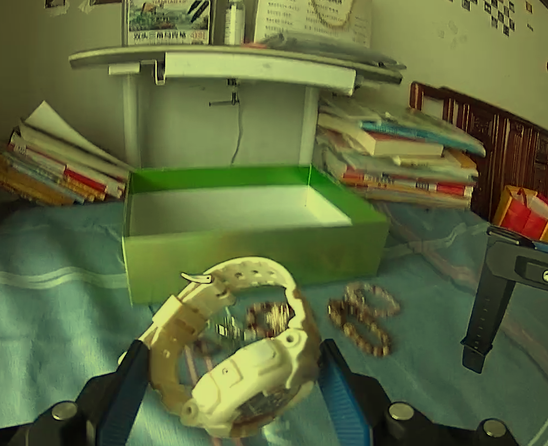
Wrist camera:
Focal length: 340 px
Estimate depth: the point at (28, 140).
0.389 m
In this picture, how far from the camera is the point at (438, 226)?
0.542 m
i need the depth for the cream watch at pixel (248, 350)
0.090 m
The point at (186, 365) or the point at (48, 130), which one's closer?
the point at (186, 365)
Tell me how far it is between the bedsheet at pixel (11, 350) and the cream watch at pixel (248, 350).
0.258 m
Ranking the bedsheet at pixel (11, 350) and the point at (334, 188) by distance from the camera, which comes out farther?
the point at (334, 188)
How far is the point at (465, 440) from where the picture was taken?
0.064 m
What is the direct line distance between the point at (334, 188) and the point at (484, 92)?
0.840 m
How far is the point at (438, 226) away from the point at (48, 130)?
0.644 m
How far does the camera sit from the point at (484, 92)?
0.892 m
